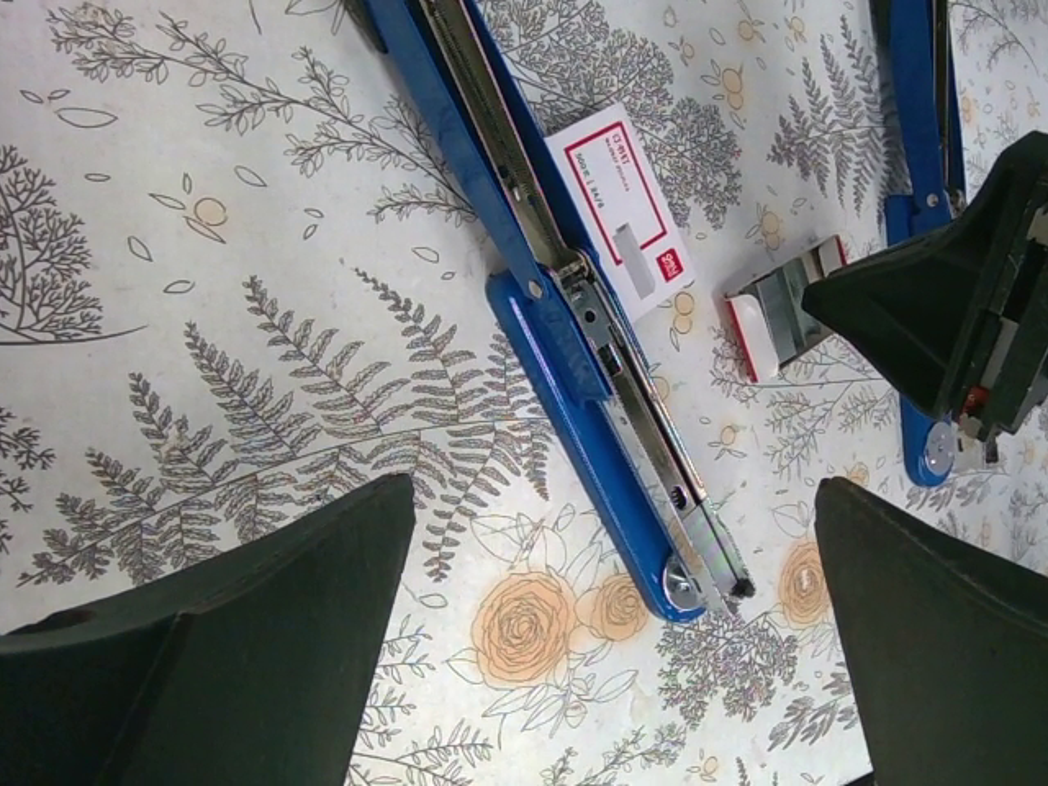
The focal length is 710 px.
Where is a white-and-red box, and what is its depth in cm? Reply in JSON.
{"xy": [595, 148], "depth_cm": 23.6}
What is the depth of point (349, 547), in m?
0.114
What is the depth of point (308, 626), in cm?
10.0
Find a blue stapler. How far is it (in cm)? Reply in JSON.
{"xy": [552, 298], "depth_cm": 21.3}
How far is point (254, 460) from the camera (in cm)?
19.1
